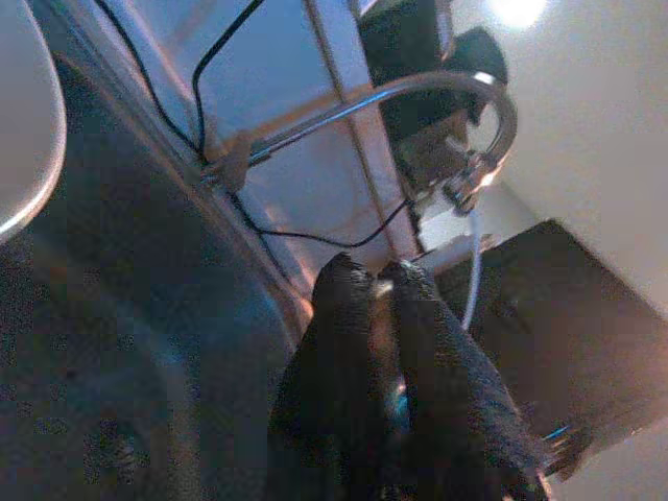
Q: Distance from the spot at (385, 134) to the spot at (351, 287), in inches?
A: approx 19.9 inches
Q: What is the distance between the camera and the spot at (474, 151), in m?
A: It's about 0.387 meters away.
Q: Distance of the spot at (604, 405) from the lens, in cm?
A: The spot at (604, 405) sits about 53.8 centimeters away.
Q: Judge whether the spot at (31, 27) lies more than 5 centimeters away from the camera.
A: yep
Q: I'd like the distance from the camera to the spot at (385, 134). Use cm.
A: Maybe 55.4 centimeters.
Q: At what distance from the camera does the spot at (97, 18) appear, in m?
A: About 0.372 meters.
